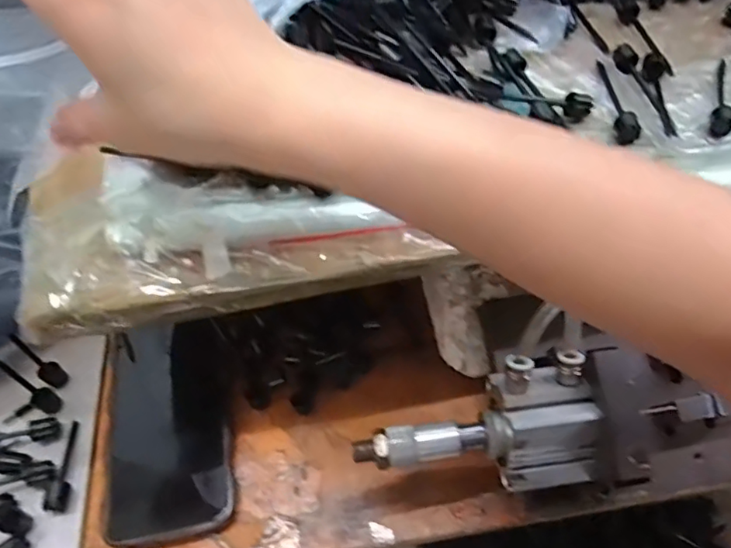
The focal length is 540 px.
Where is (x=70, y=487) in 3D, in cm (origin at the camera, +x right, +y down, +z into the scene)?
(-19.0, 14.2, 36.1)

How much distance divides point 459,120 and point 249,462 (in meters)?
0.271

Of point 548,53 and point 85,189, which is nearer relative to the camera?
point 85,189

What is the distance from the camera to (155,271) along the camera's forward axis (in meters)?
0.288

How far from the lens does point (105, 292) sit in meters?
0.285

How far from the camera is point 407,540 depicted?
328 millimetres

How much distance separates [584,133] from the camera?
355 millimetres

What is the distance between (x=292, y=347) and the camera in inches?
16.13

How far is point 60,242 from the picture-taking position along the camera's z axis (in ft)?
1.005

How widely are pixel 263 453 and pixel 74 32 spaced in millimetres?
262

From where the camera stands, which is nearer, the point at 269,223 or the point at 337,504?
the point at 269,223

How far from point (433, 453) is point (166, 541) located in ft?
0.577

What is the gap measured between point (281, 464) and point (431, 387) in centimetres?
11.9

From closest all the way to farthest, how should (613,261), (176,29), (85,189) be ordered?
(613,261)
(176,29)
(85,189)

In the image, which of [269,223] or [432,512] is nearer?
[269,223]

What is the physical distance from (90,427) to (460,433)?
0.262m

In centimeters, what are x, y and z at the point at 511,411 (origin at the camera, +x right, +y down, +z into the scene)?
(8.3, 7.8, 29.0)

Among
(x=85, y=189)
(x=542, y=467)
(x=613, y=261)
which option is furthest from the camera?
(x=85, y=189)

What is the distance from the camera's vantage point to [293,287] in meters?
0.293

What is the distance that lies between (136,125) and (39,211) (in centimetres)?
14.5

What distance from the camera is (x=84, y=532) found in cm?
34.6

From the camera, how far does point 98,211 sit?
312mm

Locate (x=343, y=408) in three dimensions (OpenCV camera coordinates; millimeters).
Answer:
(-14, 99, 386)
